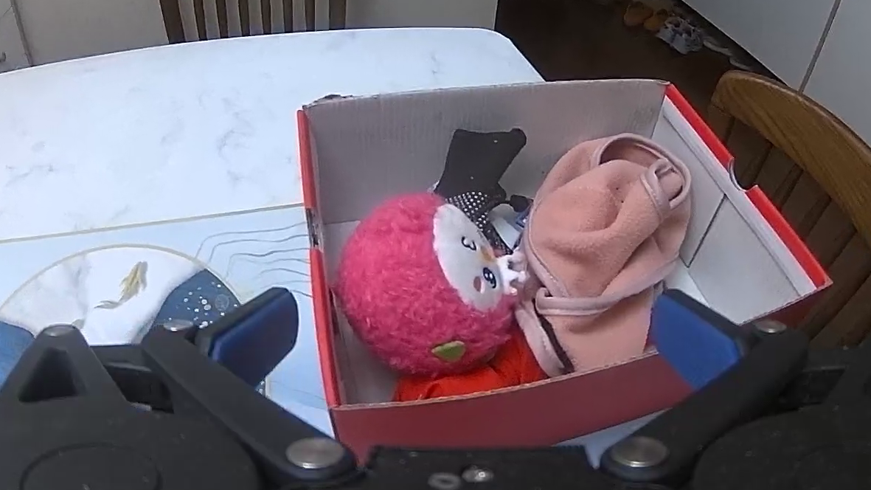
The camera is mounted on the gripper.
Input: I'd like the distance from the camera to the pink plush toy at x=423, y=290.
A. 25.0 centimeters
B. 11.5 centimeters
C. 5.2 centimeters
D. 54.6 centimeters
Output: A
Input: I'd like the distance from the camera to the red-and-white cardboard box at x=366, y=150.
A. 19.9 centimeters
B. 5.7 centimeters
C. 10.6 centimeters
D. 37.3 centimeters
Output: D
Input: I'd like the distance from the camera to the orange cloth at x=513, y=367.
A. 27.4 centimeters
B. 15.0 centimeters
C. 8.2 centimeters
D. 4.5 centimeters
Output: A
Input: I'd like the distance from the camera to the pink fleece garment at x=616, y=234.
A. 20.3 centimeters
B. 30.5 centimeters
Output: B
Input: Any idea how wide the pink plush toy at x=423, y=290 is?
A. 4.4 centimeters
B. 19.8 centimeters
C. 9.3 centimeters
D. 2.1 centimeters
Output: C
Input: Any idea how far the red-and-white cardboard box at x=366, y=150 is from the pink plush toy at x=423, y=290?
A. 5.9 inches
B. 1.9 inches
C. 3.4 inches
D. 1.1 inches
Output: A
